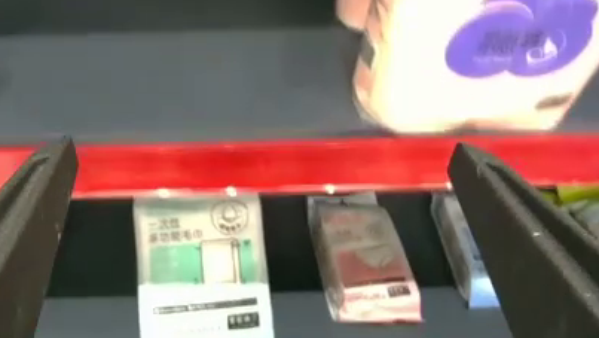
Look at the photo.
the point at (x=248, y=201) minus the point at (x=9, y=81) depth (millimetres) = 287
camera-to-point at (x=300, y=103) distance (millimetres) = 367
the point at (x=562, y=14) distance from viewpoint (millimetres) = 291
distance camera to the point at (x=274, y=316) (millimetres) = 659
the point at (x=15, y=52) depth value (millimetres) = 380
depth at the point at (x=110, y=61) (millimetres) = 382
